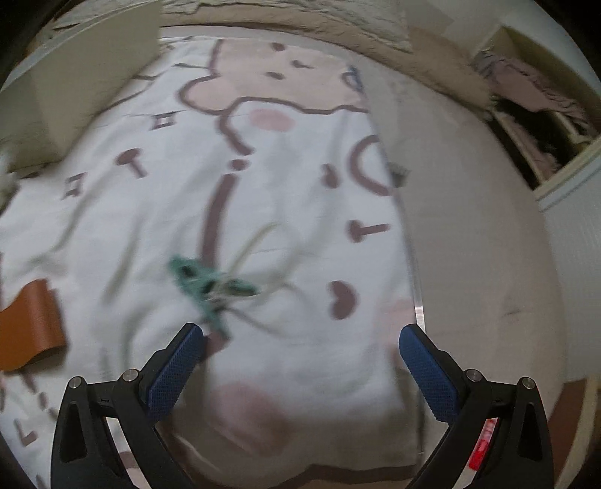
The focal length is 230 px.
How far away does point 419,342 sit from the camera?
3.49 inches

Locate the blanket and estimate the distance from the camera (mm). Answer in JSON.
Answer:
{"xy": [300, 188], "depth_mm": 161}

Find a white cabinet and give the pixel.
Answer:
(563, 196)

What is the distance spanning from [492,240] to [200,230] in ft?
1.237

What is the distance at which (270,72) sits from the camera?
0.764 ft

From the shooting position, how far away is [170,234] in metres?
0.124

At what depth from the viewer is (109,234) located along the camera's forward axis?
0.110 m

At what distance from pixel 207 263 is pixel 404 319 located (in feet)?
0.412

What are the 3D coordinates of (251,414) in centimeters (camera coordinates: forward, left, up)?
(10.0, 2.7, -8.1)

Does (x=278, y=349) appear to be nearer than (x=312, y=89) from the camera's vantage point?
Yes

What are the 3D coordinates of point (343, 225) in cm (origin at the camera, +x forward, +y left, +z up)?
(15.7, -2.8, 2.3)

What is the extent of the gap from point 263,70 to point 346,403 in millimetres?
361

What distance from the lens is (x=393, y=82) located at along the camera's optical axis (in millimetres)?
404

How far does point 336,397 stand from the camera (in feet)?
0.371

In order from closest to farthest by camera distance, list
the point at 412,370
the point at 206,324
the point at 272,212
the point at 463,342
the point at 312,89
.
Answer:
the point at 412,370
the point at 206,324
the point at 272,212
the point at 463,342
the point at 312,89

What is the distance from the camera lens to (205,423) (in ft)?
0.298

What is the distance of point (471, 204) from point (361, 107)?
0.214m

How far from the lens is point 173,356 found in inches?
3.00

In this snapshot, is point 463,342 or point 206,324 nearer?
point 206,324
